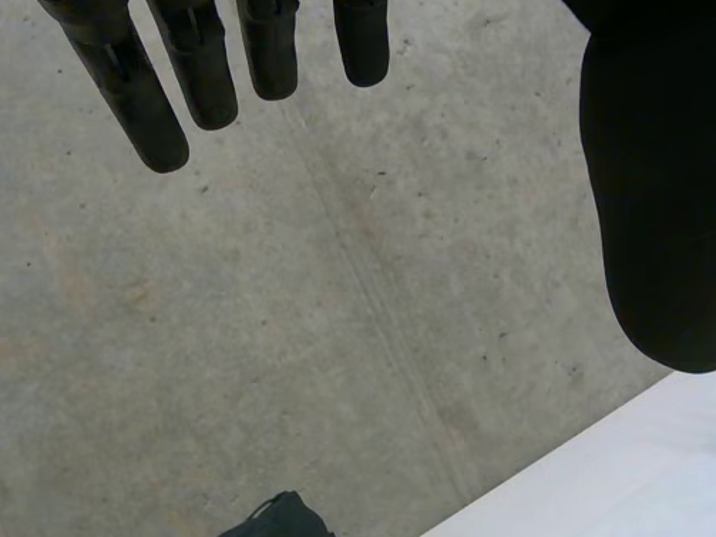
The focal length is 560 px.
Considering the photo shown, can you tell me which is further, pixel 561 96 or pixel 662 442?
pixel 561 96

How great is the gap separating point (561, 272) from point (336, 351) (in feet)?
1.09

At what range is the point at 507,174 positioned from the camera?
2.489ft

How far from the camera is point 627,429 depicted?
68.8cm

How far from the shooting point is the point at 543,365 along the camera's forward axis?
743 mm

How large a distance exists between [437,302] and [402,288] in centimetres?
5.1

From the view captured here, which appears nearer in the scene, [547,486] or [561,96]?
[547,486]

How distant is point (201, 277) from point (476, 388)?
0.37m

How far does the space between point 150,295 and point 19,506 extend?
0.826 feet

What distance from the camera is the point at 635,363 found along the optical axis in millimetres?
778

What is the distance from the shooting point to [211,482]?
629 mm

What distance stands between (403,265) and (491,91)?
27.7 centimetres

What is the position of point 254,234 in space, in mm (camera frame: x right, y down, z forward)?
(-123, -41, 670)

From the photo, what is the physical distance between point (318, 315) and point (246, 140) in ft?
0.75

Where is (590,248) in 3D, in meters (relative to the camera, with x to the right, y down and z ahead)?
(0.328, -0.028, 0.779)

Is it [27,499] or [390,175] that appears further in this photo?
[390,175]

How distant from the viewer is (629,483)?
1.875 feet

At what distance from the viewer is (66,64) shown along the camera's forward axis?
63.9cm

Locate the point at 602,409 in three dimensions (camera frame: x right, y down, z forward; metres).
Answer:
(0.339, 0.195, 0.758)

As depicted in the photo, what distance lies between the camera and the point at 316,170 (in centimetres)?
69.6

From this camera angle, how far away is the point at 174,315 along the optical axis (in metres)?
0.64
